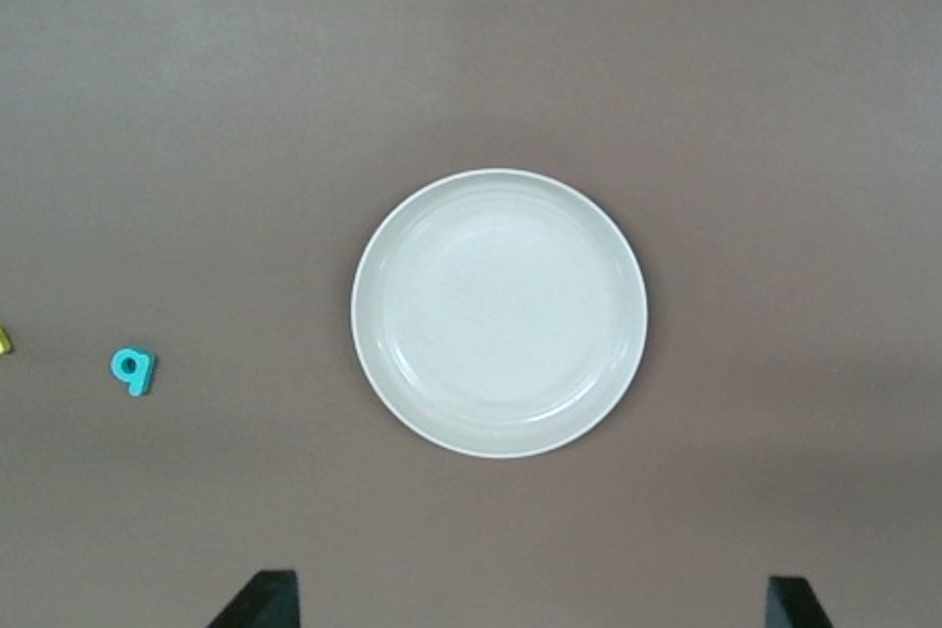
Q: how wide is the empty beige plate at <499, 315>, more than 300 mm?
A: no
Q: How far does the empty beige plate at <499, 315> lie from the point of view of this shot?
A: 55.2 cm
